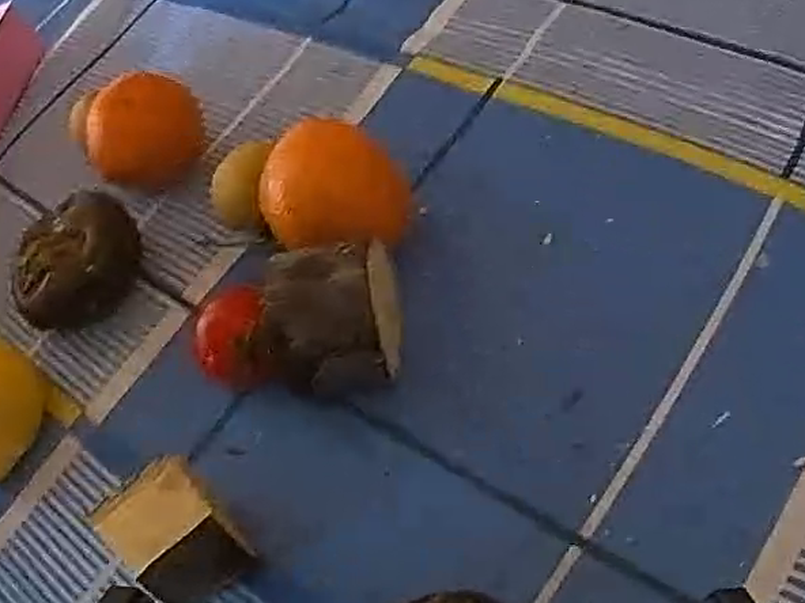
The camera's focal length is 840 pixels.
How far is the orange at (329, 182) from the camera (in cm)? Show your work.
True size: about 3.8 cm
Edges: (259, 185), (404, 179)
Size in the image = sqrt((404 - 259)^2 + (185 - 179)^2) = 145 px
Distance = focal length * true size / size in the image = 840 * 3.8 / 145 = 22.0 cm
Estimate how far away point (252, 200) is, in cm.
23.1
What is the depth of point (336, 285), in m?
0.187
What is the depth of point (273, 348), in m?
0.190
